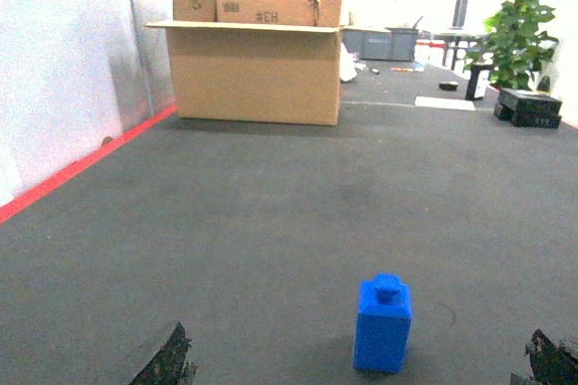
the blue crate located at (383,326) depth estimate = 0.35 m
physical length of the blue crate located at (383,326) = 0.09 m
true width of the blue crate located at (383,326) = 0.05 m
